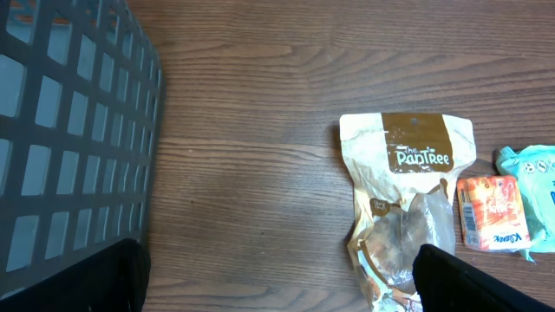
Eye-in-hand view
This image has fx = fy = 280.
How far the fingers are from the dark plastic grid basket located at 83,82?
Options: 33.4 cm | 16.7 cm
16.7 cm

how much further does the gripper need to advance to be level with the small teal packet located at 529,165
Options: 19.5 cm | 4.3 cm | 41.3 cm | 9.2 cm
19.5 cm

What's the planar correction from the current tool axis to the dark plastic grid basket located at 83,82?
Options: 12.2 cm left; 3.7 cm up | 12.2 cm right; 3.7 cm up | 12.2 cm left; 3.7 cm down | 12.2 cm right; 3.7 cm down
12.2 cm left; 3.7 cm up

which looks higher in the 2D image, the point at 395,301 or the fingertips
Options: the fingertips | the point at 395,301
the fingertips

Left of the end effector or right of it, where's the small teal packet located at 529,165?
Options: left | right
right

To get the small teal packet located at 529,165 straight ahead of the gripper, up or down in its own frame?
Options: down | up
down

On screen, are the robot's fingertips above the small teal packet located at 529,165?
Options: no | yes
no

